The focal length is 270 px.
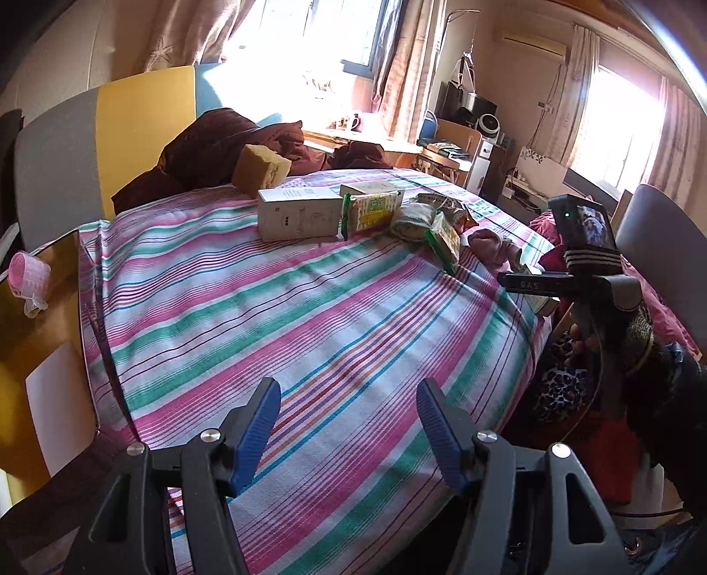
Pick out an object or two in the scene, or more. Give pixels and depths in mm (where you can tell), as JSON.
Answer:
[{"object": "yellow tray", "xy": [66, 345]}, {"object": "yellow sponge", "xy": [261, 166], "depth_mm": 360}]

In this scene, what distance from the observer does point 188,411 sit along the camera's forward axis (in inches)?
5.31

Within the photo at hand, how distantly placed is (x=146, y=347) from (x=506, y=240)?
0.431 metres

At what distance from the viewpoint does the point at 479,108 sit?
1.906 meters

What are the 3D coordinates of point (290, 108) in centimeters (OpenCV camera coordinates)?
(-26.7, -94.7, 100.8)

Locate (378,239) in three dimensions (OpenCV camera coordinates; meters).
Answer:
(0.040, -0.091, 0.346)

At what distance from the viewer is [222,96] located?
0.692 metres

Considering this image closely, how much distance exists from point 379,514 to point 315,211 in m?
0.298

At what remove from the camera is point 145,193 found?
1.274 ft

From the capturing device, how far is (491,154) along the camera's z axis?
6.833ft

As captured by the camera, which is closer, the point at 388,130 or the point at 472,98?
the point at 388,130

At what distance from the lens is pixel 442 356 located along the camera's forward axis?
208 millimetres

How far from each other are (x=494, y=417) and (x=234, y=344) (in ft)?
0.676

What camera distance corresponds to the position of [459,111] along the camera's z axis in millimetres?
1903

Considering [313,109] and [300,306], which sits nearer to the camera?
[300,306]

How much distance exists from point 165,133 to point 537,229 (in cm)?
141.7

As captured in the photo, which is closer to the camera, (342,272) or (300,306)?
(300,306)

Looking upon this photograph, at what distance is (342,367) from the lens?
0.604ft
